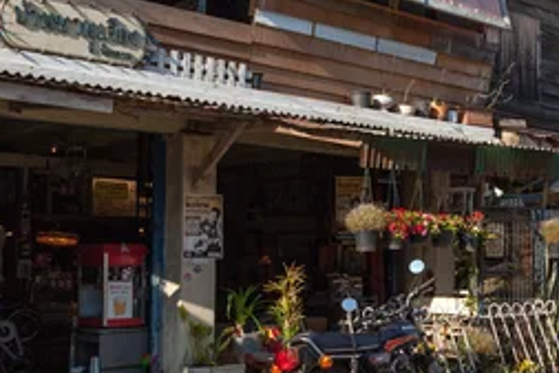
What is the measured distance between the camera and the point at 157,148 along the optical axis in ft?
32.9

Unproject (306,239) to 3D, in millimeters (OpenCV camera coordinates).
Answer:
(434, 842, 14516)

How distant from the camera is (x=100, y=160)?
1450 cm

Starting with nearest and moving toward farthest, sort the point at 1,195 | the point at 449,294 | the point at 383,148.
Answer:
the point at 383,148 → the point at 449,294 → the point at 1,195

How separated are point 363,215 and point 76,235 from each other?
7.67 m

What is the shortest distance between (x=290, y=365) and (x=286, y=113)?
2.76 metres

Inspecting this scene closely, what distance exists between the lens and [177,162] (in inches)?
385

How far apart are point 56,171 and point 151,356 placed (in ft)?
17.9

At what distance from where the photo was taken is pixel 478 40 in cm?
1244

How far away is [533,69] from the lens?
14.3m

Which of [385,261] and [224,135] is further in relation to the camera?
[385,261]

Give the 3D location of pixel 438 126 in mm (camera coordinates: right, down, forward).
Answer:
(2006, -754, 11347)

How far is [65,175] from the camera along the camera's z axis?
47.7 feet

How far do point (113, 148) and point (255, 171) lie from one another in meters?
2.41

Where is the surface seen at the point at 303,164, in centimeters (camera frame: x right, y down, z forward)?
(39, -34, 1411)

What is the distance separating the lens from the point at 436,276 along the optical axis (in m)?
11.9

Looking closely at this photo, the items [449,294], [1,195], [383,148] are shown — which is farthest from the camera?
[1,195]

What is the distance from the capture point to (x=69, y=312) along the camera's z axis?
14.8m

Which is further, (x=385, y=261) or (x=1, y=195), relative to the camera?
(x=1, y=195)

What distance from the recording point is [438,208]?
1152cm

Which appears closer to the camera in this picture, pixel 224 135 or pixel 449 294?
pixel 224 135

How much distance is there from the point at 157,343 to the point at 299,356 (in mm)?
2874

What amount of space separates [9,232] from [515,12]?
8.67 m
